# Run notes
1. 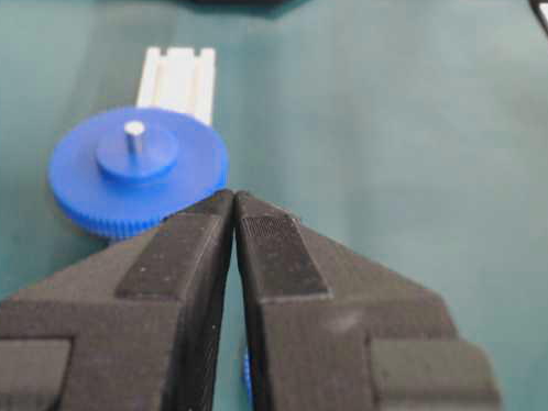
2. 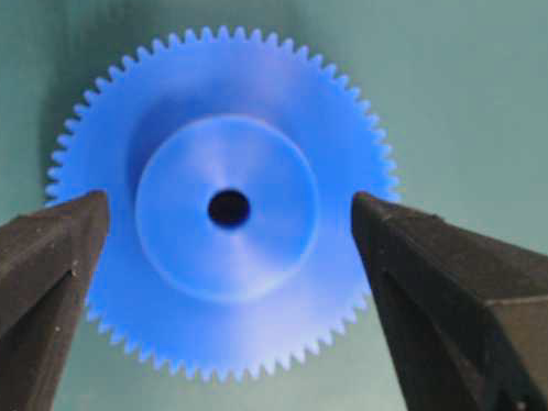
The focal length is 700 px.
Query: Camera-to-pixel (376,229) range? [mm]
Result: 143
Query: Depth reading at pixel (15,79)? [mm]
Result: 196
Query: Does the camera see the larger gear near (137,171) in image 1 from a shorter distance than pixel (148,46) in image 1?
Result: Yep.
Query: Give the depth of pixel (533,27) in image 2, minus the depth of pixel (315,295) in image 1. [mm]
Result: 113
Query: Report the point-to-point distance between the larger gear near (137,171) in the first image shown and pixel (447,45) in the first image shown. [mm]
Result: 390
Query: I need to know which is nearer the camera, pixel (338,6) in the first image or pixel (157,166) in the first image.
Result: pixel (157,166) in the first image
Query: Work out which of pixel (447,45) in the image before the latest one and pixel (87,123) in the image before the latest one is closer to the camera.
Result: pixel (87,123) in the image before the latest one
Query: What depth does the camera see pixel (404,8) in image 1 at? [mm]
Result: 754
